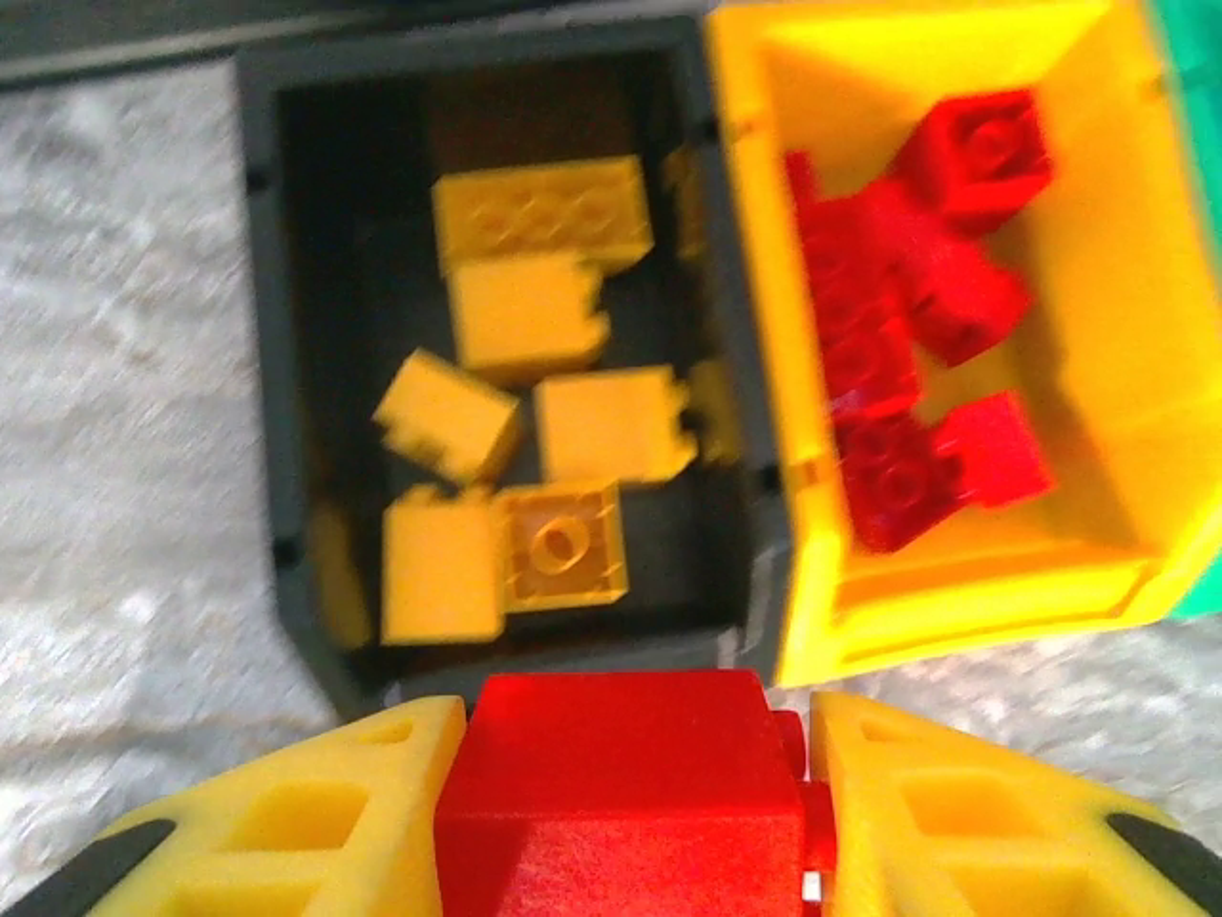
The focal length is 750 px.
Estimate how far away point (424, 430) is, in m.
0.202
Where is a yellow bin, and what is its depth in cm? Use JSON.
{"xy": [1114, 362], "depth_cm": 22.0}
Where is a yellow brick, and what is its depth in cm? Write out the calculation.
Pixel: (447, 421)
Edges: (426, 467), (472, 377)
Size in the image = sqrt((472 - 426)^2 + (467 - 377)^2) = 101 px
True size ≈ 3.0 cm
Distance from the camera = focal length * true size / size in the image = 750 * 3.0 / 101 = 22.3 cm
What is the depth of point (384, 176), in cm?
23.0
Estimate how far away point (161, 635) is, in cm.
23.7
